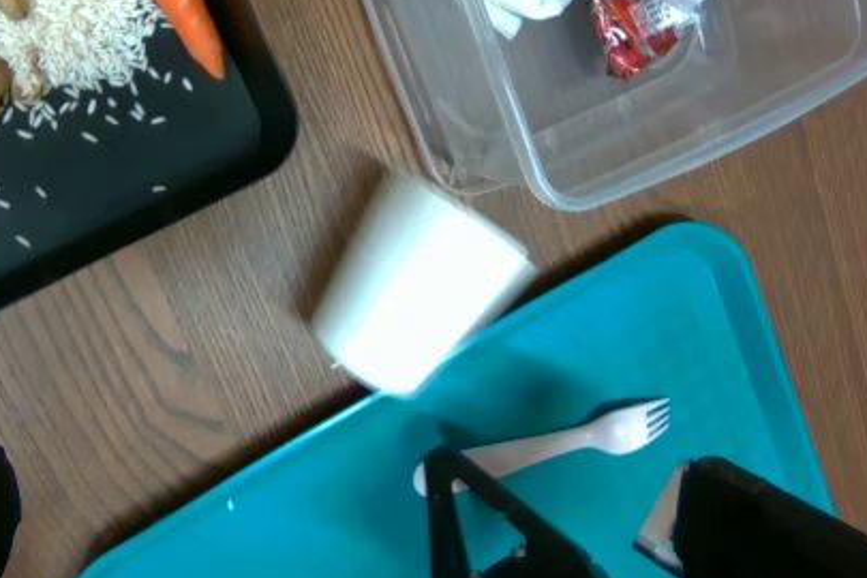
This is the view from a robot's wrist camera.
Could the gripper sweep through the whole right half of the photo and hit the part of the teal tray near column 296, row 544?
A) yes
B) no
B
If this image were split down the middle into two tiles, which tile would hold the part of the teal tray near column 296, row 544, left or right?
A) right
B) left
B
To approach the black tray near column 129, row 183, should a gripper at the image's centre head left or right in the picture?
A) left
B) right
A
